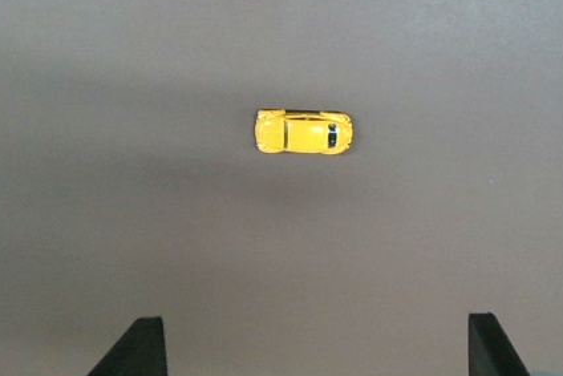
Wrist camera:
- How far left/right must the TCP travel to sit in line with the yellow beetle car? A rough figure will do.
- Left 0.06 metres
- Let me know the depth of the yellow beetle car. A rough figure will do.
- 0.53 metres
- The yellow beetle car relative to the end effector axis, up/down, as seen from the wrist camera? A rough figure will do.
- Up 0.02 metres
